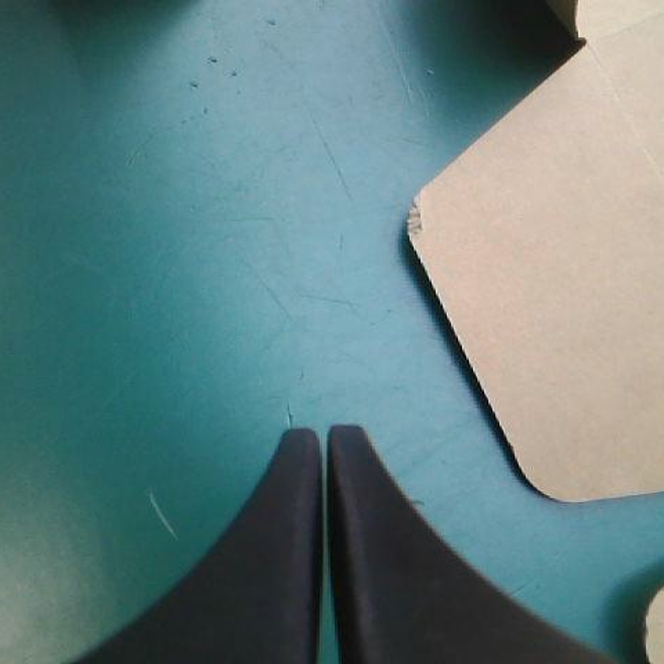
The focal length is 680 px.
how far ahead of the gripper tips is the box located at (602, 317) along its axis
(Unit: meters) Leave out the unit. 0.143
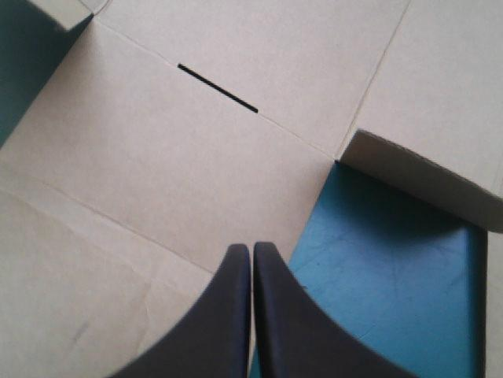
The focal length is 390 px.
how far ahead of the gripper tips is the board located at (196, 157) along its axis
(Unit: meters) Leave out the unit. 0.145
